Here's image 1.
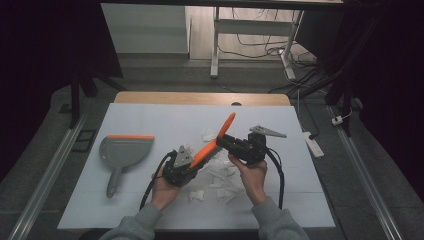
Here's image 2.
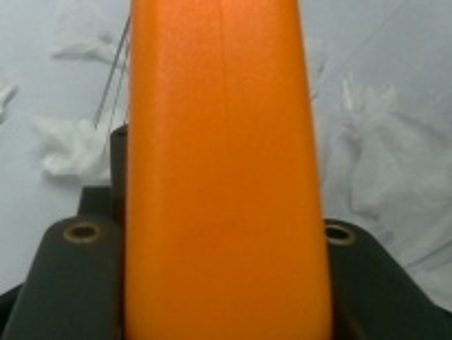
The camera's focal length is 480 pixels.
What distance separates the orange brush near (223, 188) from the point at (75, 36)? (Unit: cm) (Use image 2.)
23.8 centimeters
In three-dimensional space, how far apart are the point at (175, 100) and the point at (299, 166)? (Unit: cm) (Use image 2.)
2.1 centimeters
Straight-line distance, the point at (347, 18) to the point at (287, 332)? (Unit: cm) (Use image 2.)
27.9 centimeters
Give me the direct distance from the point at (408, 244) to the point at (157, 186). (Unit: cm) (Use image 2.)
16.0 centimeters
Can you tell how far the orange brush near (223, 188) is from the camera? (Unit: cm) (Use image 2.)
7.1 centimeters
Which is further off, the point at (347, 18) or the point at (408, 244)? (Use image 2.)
The point at (347, 18)
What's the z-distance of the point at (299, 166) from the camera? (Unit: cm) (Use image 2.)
7.4 centimeters
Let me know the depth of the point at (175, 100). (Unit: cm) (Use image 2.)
7.5 centimeters
